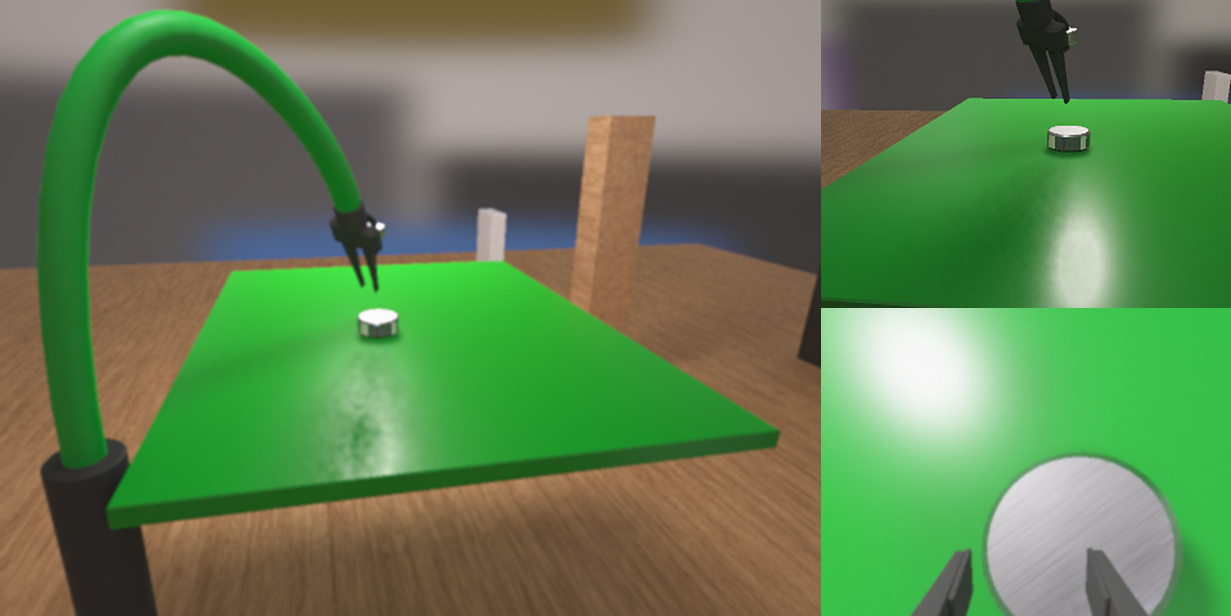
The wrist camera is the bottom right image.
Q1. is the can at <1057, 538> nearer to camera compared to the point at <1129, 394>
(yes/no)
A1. yes

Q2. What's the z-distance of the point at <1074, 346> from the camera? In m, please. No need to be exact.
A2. 0.23 metres

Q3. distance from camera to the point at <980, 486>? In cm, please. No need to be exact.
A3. 21 centimetres

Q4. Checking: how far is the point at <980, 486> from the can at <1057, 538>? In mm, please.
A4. 66 millimetres

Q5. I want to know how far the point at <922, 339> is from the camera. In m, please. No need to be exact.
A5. 0.25 metres

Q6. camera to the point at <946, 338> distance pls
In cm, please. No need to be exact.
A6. 25 centimetres

